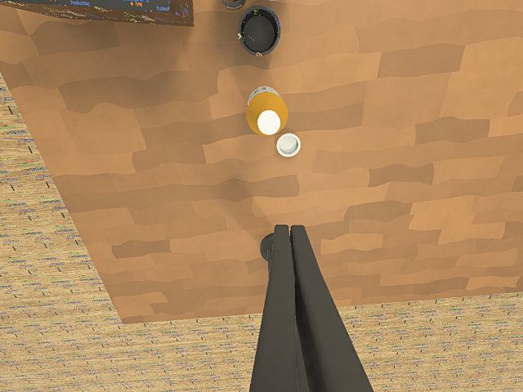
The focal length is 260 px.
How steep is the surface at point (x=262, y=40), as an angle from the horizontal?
0°.

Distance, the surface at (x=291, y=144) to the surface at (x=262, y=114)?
0.23 m.

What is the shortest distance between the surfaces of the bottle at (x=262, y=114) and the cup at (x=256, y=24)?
0.05 m.

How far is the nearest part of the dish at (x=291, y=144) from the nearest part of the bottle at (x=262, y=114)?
0.04 m.

